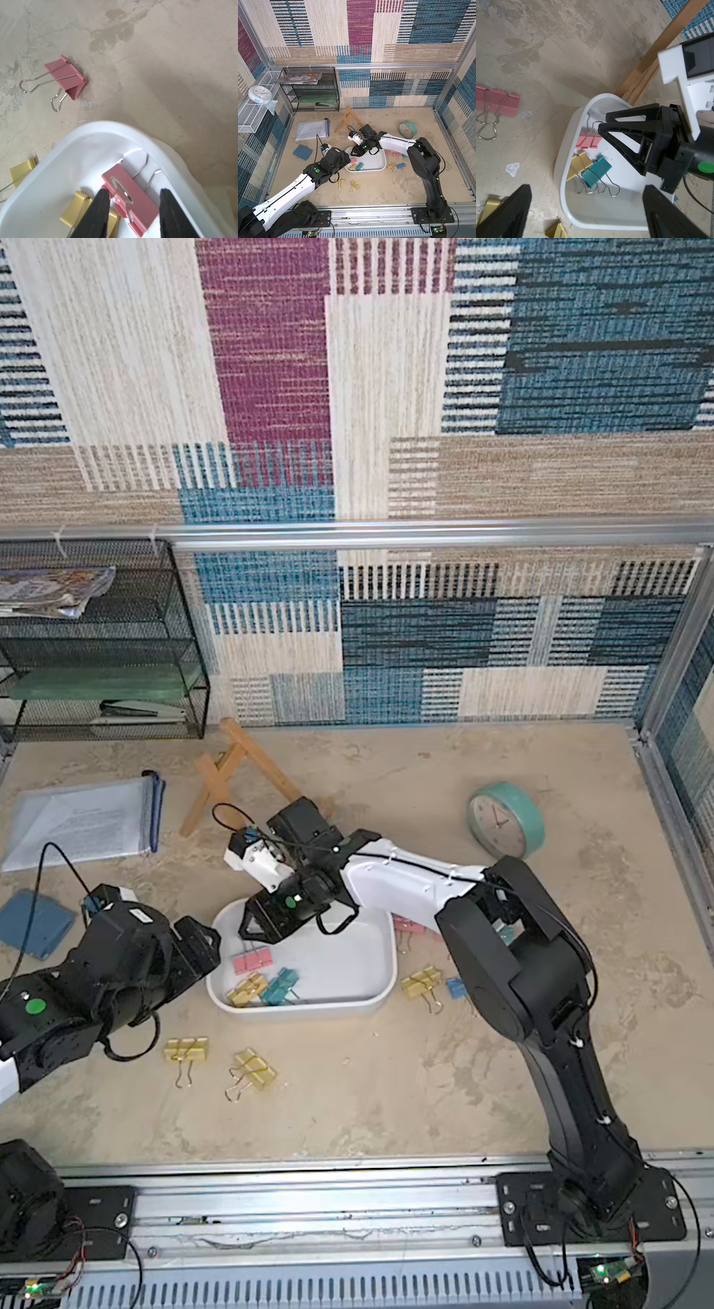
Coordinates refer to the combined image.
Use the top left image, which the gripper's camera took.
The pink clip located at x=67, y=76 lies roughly 5.6 in from the fingertips.
